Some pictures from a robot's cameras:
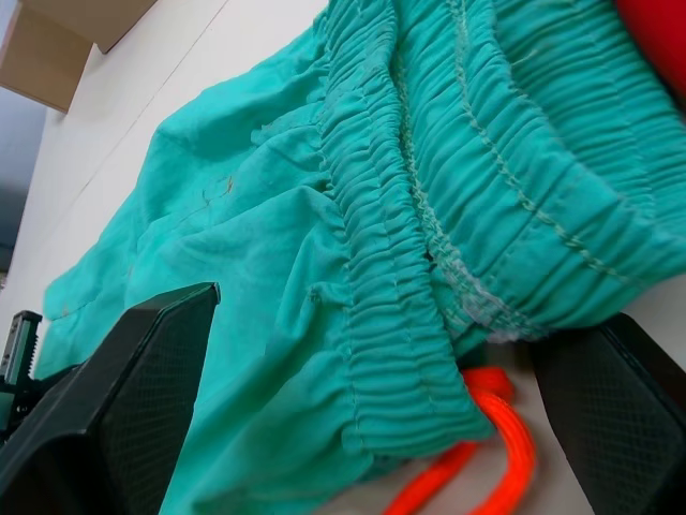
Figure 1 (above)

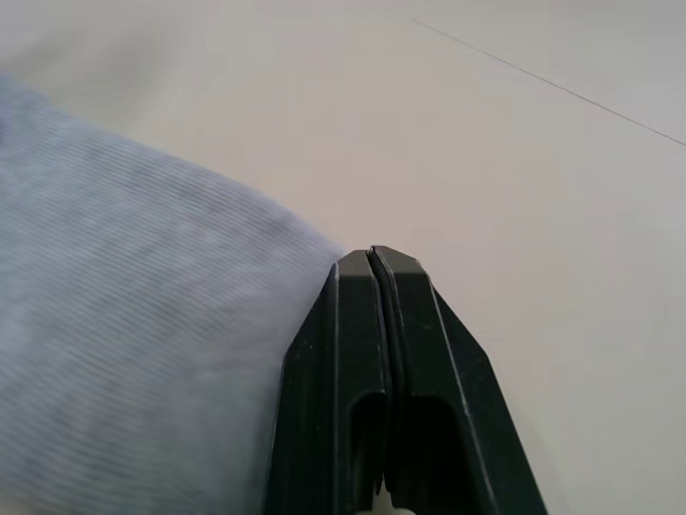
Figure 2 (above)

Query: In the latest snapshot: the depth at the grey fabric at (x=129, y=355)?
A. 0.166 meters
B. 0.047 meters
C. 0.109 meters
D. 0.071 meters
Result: D
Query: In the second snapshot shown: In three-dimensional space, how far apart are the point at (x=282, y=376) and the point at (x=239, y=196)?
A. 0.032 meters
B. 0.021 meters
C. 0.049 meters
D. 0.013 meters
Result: C
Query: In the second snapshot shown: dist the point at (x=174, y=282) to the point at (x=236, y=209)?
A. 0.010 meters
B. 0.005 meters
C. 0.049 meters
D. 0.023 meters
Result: D
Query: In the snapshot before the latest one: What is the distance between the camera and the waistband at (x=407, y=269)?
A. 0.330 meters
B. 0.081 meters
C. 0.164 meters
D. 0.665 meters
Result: B
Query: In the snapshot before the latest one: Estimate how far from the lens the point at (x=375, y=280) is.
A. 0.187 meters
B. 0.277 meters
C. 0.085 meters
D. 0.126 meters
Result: C
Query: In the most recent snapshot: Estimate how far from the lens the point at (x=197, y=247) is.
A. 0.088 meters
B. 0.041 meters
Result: A
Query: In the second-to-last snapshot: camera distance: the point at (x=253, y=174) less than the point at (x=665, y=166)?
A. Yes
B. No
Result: B
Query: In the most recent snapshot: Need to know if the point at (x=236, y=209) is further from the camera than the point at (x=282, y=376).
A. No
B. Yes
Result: B
